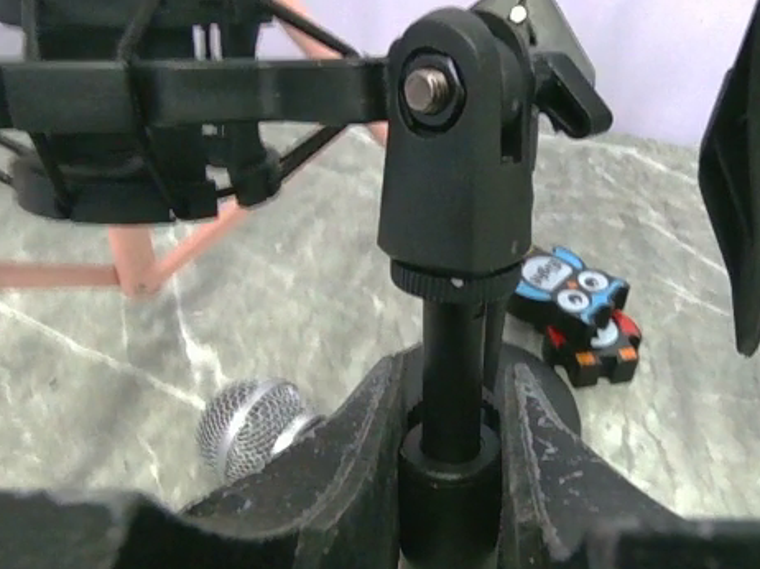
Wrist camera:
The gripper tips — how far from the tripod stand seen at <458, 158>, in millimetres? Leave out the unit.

65

